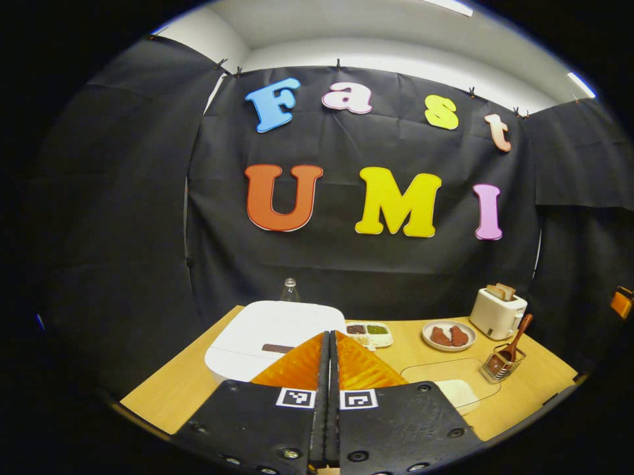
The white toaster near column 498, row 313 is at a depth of 42.9 cm.
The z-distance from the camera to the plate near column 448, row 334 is 50.1 cm.
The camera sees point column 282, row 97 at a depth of 72.7 cm.
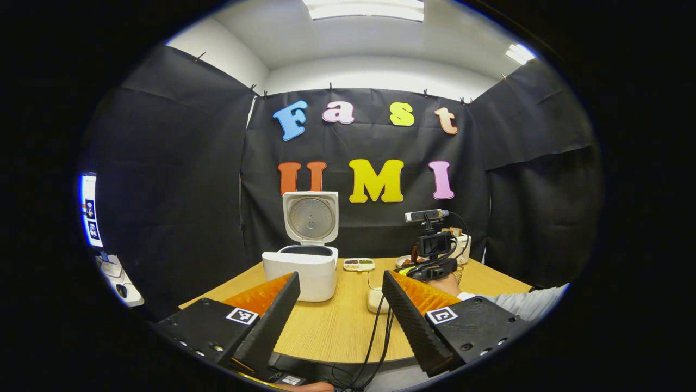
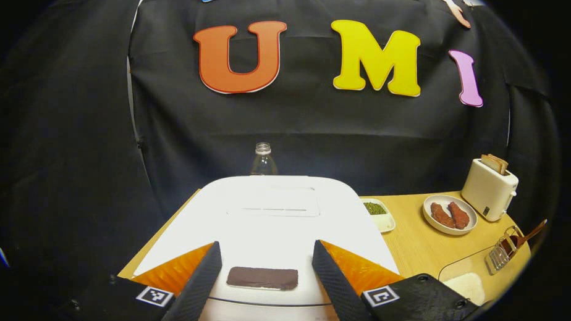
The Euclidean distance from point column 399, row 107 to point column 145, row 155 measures 92.4 cm.
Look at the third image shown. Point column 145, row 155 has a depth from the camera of 60.5 cm.
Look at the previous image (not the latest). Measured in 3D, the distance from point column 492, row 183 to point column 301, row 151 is 129.0 cm.
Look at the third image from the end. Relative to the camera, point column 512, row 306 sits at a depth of 39.1 cm.
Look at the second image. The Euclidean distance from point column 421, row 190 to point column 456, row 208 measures 27.8 cm.
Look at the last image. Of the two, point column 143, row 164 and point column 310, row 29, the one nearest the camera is point column 310, row 29.
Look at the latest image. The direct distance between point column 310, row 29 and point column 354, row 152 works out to 47.4 cm.
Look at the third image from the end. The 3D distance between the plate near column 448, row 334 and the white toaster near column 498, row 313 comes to 18.4 cm.
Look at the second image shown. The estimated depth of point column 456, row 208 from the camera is 95.5 cm.
